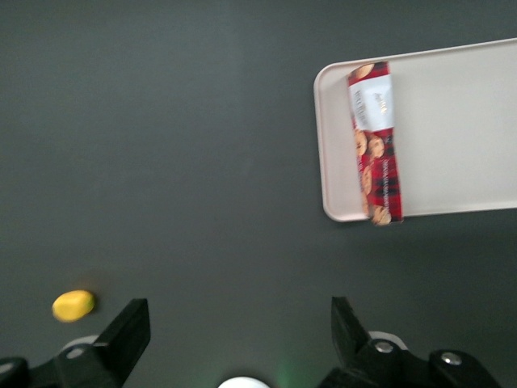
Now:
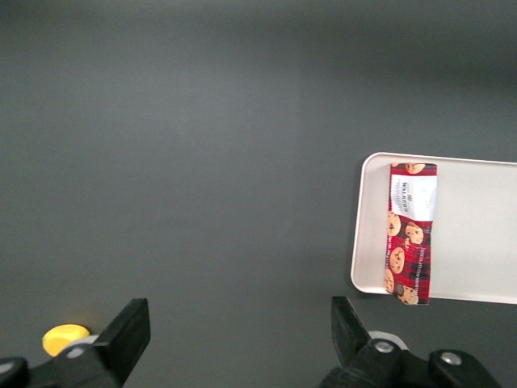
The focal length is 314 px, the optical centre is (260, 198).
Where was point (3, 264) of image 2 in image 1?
[3, 248]
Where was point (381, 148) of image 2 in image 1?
[333, 59]
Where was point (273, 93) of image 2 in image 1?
[201, 23]
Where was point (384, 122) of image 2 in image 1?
[332, 27]
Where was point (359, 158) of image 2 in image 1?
[310, 76]
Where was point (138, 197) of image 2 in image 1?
[98, 164]
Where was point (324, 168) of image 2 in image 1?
[273, 96]
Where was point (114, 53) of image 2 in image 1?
[32, 19]
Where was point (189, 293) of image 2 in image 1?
[168, 248]
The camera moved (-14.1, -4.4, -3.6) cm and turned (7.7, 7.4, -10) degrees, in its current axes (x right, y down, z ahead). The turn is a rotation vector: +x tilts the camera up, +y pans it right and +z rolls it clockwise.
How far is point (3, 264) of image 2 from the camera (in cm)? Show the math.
In image 1: (3, 248)
Lens distortion: small
With the camera's turn undone = (3, 248) rotated by (-7.7, -7.4, 10) degrees = (-90, 245)
Shift in x = -90 - 3 = -93 px
Pixels from centre = -90 - 260 = -350 px
Depth = (focal length * move right - pixels from centre * move ahead) / shift = (314 * (-14.1) - (-350) * (-3.6)) / (-93) = (-4427.4 - 1260) / (-93) = -5687.4 / (-93) = 61.2 cm
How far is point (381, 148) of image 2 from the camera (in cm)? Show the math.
In image 1: (333, 59)
Lens distortion: small
With the camera's turn undone = (333, 59) rotated by (-7.7, -7.4, 10) degrees = (307, 120)
Shift in x = 307 - 381 = -74 px
Pixels from centre = 307 - 260 = 47 px
Depth = (focal length * move right - pixels from centre * move ahead) / shift = (314 * (-14.1) - 47 * (-3.6)) / (-74) = (-4427.4 - (-169.2)) / (-74) = -4258.2 / (-74) = 57.5 cm
